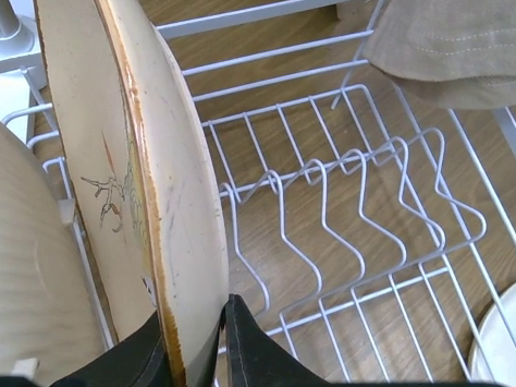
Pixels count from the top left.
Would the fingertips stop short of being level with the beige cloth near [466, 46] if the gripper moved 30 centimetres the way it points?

No.

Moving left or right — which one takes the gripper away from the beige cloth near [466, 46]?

Left.

